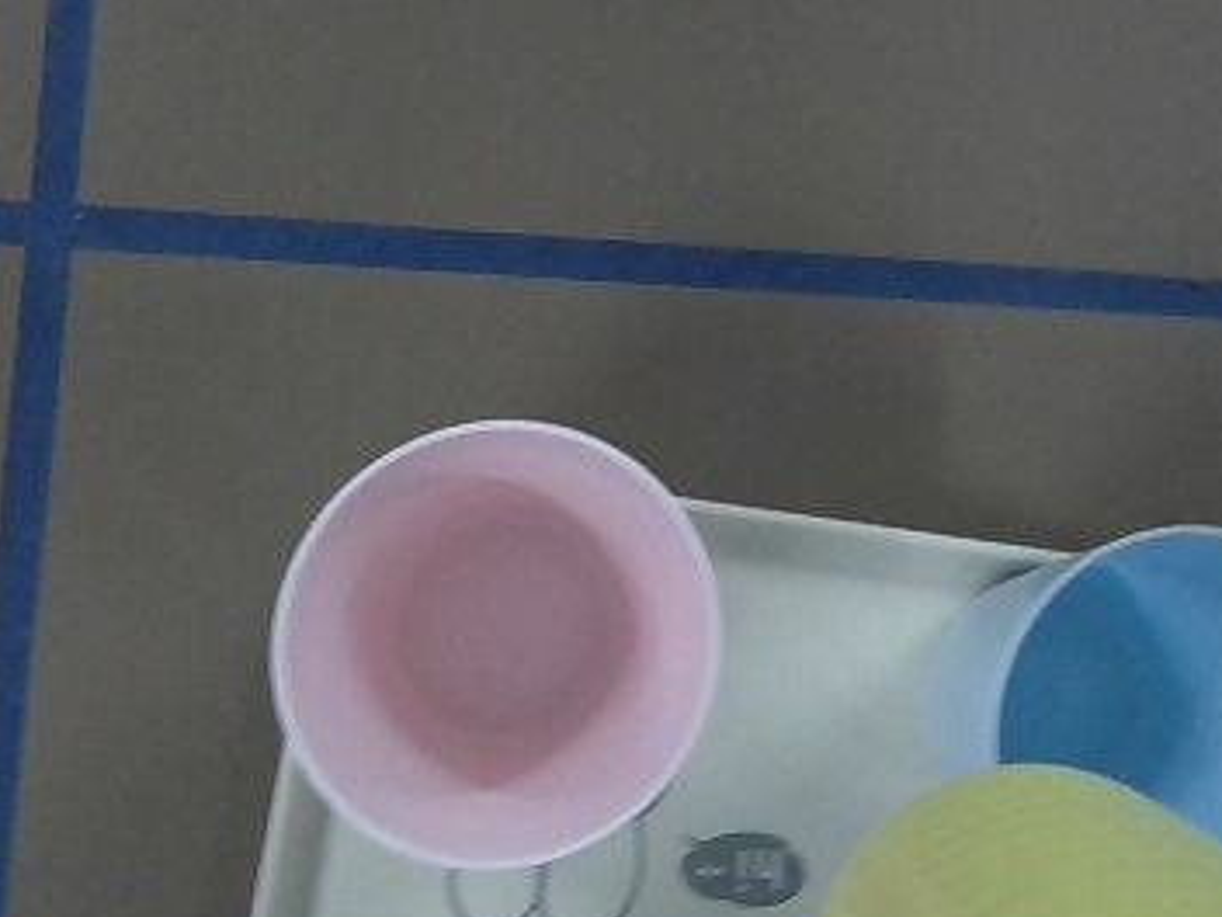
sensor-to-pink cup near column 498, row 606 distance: 358mm
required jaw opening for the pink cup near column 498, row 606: 77mm
